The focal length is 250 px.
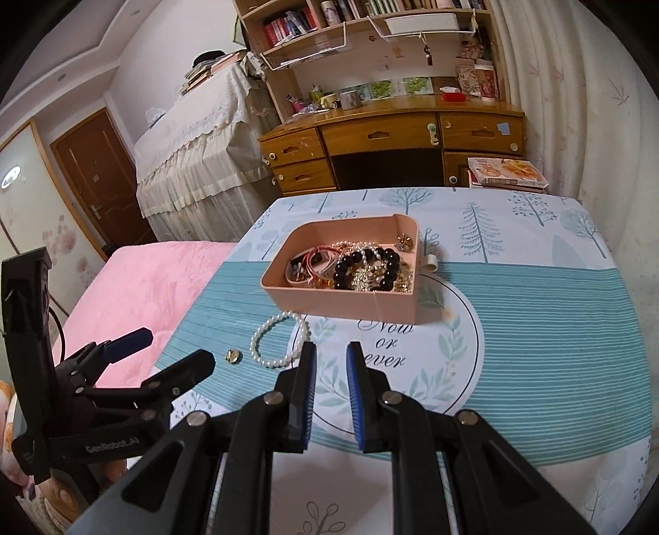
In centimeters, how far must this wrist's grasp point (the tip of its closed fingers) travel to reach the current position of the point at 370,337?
12.9

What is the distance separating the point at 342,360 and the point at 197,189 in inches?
59.90

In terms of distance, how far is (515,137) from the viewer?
61.7 cm

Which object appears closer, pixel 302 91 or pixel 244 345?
pixel 244 345

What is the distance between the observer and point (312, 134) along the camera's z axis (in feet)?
3.15

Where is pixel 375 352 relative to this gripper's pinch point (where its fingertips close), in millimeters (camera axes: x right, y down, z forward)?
(43, 31, 108)

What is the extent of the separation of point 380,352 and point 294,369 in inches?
6.06

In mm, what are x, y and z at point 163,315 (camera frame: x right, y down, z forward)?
(-490, 94, 618)

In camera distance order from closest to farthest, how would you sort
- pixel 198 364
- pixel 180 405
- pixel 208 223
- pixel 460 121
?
pixel 198 364, pixel 180 405, pixel 460 121, pixel 208 223

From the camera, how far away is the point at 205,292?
0.40m

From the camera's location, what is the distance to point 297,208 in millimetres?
499

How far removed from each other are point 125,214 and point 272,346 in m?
3.33

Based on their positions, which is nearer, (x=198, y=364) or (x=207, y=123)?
(x=198, y=364)

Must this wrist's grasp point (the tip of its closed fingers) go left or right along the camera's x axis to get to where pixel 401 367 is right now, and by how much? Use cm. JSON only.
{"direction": "right", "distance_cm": 6.5}

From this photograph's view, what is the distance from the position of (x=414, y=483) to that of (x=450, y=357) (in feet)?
0.62

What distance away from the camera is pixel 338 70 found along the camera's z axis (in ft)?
3.51

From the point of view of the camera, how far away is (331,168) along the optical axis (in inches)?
42.29

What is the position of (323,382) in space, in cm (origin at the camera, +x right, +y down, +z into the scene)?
(-0.7, 9.6, 23.0)

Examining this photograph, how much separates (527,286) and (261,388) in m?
0.32

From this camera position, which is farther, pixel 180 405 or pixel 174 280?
pixel 174 280

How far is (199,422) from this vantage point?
63 millimetres

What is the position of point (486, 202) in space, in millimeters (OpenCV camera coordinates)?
(258, -134, 343)

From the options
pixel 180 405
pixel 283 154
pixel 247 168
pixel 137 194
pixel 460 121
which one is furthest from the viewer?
pixel 137 194

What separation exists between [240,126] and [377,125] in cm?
72.6

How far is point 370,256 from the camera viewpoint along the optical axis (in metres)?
0.32

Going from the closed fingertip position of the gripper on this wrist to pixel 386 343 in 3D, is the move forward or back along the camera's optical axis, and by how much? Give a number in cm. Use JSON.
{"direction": "forward", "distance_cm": 11.1}

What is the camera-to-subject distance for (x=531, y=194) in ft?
1.06
